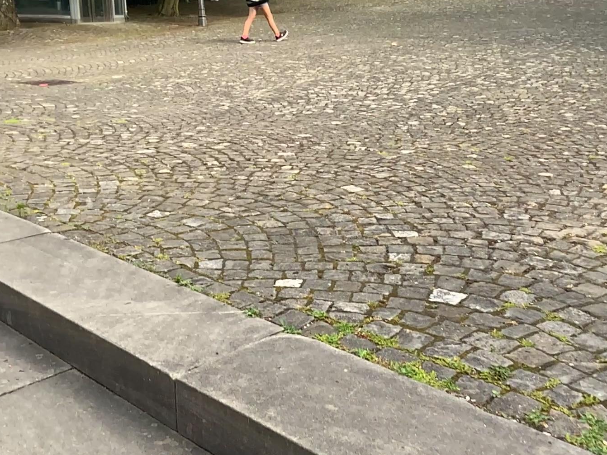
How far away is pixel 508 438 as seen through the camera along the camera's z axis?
4.57 feet

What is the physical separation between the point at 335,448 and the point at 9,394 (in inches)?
37.6

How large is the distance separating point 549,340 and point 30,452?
1282mm

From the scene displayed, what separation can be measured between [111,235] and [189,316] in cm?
87

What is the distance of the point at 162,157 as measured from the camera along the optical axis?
4.10 metres

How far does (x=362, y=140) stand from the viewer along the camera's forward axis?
4.48m

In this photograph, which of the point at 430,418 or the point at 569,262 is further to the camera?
the point at 569,262

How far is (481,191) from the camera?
3.44 m

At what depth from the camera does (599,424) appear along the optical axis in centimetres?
145

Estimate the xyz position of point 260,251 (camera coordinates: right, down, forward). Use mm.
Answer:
(-152, 87, 2566)

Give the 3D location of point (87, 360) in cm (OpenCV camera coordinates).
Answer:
(-58, 36, 194)

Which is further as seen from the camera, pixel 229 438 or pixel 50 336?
pixel 50 336

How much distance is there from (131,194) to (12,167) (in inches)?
36.5

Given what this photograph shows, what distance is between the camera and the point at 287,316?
2.01 metres

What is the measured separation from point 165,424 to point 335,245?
1.11 m

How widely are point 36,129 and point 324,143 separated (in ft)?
6.27

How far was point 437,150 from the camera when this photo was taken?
14.0 ft

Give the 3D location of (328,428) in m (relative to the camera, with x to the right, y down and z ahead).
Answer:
(0.05, 0.40, 1.44)

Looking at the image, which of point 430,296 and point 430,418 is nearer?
point 430,418

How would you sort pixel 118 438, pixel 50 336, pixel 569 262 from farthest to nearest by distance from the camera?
1. pixel 569 262
2. pixel 50 336
3. pixel 118 438

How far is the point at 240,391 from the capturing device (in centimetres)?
158

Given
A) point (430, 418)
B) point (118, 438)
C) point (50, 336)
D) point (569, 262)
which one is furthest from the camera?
point (569, 262)

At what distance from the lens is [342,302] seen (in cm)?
212
